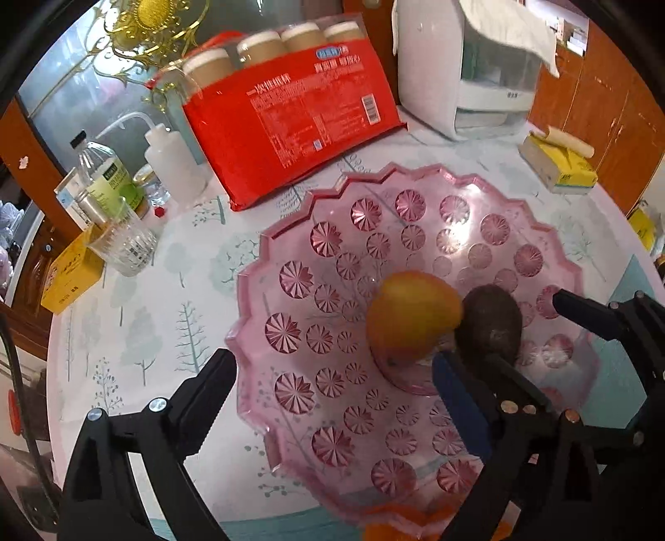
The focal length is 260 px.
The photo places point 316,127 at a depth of 26.4 cm.
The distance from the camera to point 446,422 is 15.3 cm.
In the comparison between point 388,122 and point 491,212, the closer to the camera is point 491,212.
